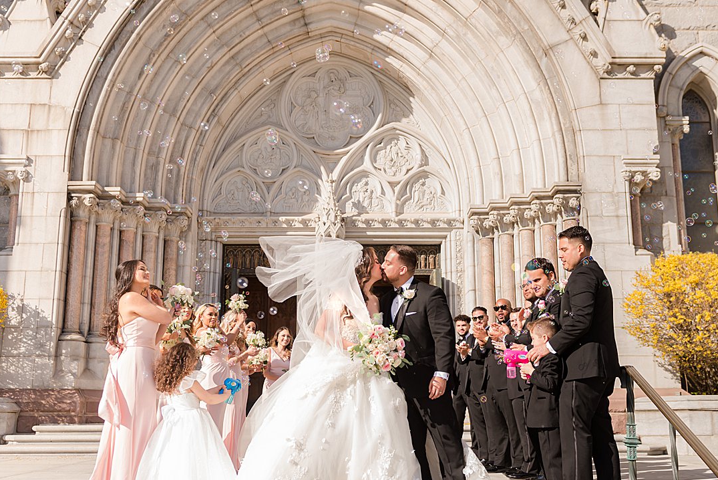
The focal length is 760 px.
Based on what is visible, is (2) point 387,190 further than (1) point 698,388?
Yes

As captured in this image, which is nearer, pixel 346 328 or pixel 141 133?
pixel 346 328

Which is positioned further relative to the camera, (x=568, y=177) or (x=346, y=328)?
(x=568, y=177)

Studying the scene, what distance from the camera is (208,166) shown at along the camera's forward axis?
13244mm

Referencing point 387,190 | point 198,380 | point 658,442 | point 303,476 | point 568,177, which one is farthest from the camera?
point 387,190

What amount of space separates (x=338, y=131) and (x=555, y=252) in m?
4.60

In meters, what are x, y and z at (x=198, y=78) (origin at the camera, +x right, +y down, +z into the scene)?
(-2.63, -2.66, 12.47)

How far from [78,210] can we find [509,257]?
21.5 ft

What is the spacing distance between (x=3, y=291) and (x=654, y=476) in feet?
28.4

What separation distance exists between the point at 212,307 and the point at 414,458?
2442 millimetres

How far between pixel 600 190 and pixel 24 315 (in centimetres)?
848

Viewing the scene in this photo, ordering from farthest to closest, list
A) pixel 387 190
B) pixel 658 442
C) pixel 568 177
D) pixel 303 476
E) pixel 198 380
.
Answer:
pixel 387 190, pixel 568 177, pixel 658 442, pixel 198 380, pixel 303 476

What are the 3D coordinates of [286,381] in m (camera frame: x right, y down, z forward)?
(-0.53, 1.03, 5.57)

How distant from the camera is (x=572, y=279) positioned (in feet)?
17.6

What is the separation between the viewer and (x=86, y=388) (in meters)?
10.8

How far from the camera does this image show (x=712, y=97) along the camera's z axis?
1249cm

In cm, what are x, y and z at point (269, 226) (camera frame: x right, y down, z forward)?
(-153, -24, 1305)

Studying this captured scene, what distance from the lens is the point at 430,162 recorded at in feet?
43.9

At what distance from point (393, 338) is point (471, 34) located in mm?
8020

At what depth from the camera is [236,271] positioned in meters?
13.1

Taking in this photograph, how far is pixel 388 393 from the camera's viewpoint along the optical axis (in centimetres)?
540

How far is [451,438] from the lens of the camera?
546 centimetres

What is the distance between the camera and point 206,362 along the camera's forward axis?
688 cm
